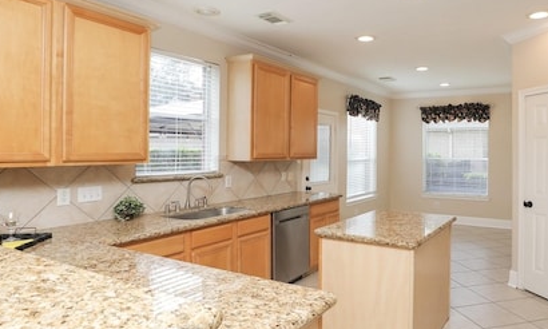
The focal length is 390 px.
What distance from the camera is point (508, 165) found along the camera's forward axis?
21.0 ft

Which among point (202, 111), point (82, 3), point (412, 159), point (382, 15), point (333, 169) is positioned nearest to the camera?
point (82, 3)

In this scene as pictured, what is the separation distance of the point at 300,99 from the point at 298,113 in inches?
6.0

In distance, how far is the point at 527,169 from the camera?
349cm

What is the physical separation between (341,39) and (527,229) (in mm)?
2666

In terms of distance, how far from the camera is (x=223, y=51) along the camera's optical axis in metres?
3.98

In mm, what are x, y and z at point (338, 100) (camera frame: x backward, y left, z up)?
(-5898, -1014, 979)

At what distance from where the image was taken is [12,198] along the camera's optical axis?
8.70 feet

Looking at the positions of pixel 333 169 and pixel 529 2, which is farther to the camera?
pixel 333 169

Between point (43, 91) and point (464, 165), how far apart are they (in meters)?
6.67

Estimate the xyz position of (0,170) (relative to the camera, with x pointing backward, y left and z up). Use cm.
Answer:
(-260, 159, -3)

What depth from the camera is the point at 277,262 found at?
12.1ft

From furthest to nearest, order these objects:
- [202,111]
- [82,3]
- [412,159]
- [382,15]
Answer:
[412,159] > [202,111] > [382,15] > [82,3]

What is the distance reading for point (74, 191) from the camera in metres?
2.93

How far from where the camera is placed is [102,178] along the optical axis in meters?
3.10

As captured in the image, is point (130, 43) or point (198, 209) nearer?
point (130, 43)

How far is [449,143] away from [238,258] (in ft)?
17.7

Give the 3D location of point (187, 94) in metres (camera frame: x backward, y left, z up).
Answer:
(-3.75, 0.77, 0.65)

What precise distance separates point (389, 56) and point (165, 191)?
120 inches

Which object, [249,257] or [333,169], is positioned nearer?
[249,257]

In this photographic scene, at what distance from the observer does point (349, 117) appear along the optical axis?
20.4ft

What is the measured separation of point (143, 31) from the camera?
9.35ft

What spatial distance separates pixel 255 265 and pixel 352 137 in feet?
11.5
